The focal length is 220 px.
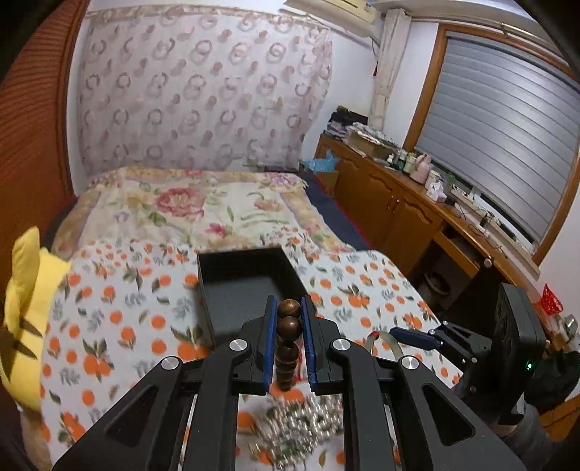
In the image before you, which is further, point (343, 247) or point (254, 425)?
point (343, 247)

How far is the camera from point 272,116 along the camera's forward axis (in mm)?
1780

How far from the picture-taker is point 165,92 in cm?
127.2

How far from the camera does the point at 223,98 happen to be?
5.001 ft

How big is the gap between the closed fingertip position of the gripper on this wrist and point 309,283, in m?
0.251

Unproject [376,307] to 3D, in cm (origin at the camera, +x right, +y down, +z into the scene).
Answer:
(15.5, 11.0, 36.9)

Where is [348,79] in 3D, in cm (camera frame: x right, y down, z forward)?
(59.1, -168.7, 173.3)

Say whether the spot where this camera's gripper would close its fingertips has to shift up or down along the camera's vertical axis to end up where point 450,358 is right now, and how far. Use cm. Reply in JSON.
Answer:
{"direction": "down", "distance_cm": 8.1}

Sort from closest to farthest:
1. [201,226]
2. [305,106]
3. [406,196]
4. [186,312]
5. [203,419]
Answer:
[203,419], [186,312], [201,226], [406,196], [305,106]

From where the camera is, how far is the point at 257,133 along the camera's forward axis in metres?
1.859

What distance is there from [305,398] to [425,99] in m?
2.219

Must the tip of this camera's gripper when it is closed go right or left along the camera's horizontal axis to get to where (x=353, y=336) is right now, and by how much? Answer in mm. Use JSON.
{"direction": "right", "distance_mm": 98}

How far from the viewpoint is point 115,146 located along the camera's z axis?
133.9 centimetres

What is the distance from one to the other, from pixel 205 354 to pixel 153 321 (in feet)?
0.278

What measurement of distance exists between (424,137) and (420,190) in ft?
2.186

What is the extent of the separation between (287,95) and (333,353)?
2140 mm

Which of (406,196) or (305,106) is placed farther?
(305,106)

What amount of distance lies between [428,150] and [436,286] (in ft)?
3.766

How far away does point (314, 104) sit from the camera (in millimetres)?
1817

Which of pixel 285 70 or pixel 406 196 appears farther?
pixel 285 70

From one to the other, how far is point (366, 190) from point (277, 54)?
4.696 ft

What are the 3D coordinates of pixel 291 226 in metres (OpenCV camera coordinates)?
(0.010, -0.093, 1.008)

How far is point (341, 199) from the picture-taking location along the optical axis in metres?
1.935

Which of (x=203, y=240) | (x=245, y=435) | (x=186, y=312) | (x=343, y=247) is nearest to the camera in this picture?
(x=245, y=435)

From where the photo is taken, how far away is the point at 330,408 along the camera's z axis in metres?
0.216

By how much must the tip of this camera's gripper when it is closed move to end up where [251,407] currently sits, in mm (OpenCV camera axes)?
(-42, 145, 70)

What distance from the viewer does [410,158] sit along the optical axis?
1.559 m
